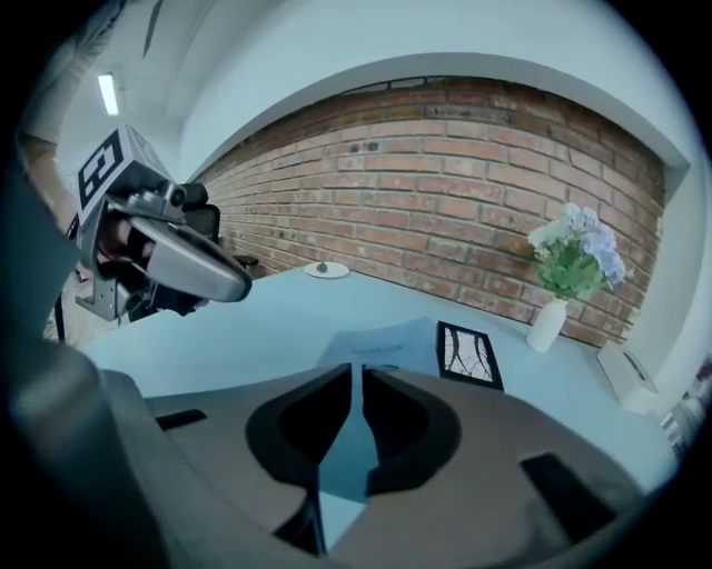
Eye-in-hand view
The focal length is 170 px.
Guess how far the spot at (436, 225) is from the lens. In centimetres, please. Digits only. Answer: 43.6
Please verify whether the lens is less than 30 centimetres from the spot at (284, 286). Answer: no
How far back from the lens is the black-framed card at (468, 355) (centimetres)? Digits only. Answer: 24.3
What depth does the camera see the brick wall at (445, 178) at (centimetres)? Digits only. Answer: 38.7
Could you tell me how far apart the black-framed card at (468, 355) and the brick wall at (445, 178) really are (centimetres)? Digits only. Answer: 43.7
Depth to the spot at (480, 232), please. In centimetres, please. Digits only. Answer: 38.2
